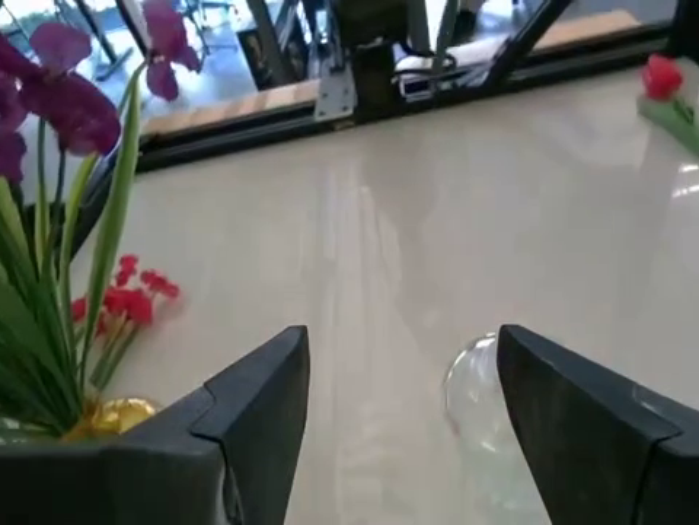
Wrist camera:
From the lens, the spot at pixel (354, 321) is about 37 cm away.
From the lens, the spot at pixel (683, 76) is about 51 cm away.
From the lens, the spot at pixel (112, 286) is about 44 cm away.
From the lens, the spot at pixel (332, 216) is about 48 cm away.
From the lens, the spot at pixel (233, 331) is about 39 cm away.
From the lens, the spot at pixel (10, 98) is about 13 cm away.
